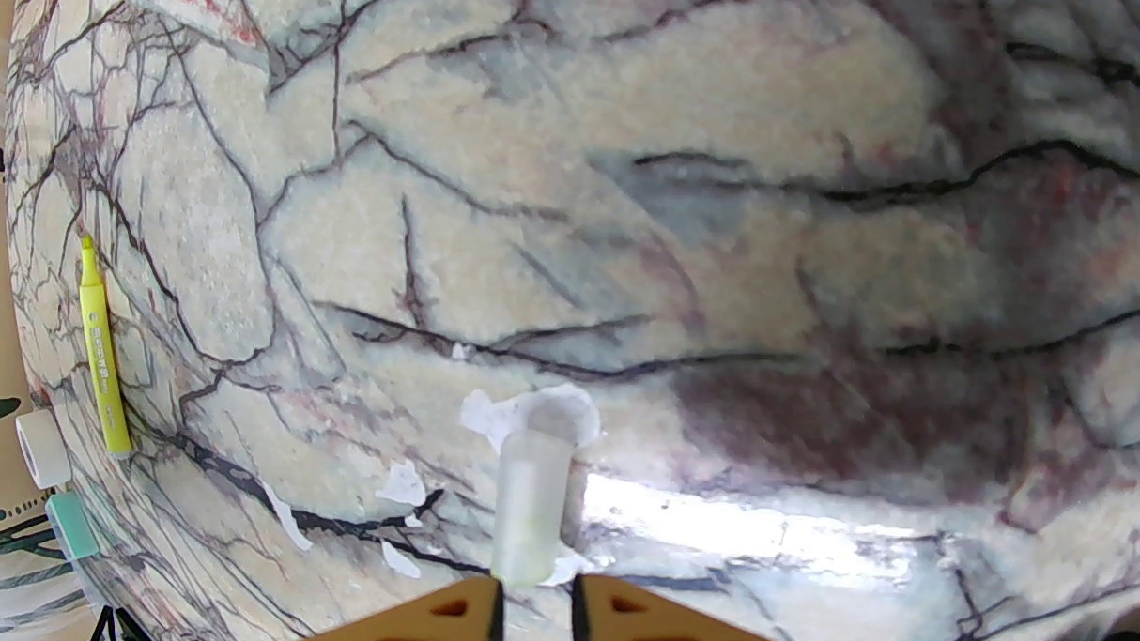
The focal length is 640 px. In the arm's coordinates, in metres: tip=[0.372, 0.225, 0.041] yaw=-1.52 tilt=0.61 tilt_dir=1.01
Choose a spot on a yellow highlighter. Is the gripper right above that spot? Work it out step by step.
Yellow highlighter: pixel (98, 340)
Spot straight below the gripper: (649, 453)
Offset right in the image ≈ -0.285 m
Offset up in the image ≈ -0.024 m, after correcting for the viewing angle (in raw pixels, the point is above the landing spot)
Image right, in the arm's axes = (cos(yaw), sin(yaw)) = (cos(-1.52), sin(-1.52)) = (0.051, -0.999)
Image up, in the arm's axes = (-sin(yaw), cos(yaw)) = (0.999, 0.051)
Move = offset right × image right + offset up × image up = -0.285 × (0.051, -0.999) + (-0.024) × (0.999, 0.051) = (-0.039, 0.283) m
Goal = tip + move = (0.372, 0.225) + (-0.039, 0.283) = (0.333, 0.508) m
Length of the move = √((-0.039)² + 0.283²) = 0.286 m
Lined up (within 0.02 m)? 0.286 ≥ 0.02, so no
